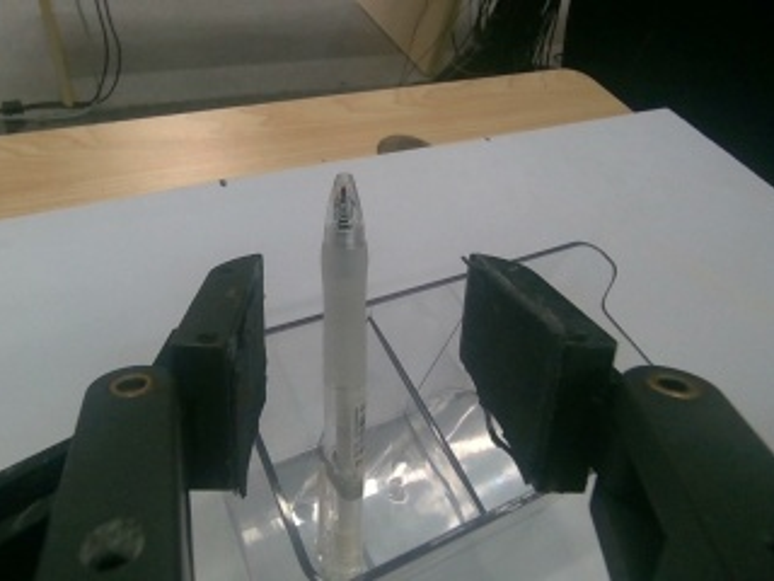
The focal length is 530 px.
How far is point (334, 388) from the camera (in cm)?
14.0
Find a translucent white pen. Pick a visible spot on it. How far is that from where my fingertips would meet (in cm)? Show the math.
Where the fingertips would meet: at (358, 300), depth ≈ 11.2 cm
Translucent white pen: at (344, 255), depth ≈ 12.2 cm
Ahead = object depth − fingertip depth = 12.2 − 11.2 = 1.0 cm
Right of the fingertips ≈ -0.2 cm
Down from the fingertips ≈ -1.0 cm
Distance = √(ahead² + right² + down²) = √(1.0² + (-0.2)² + (-1.0)²) = 1.4 cm
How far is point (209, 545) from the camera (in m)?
0.193
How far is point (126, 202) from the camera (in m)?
0.296
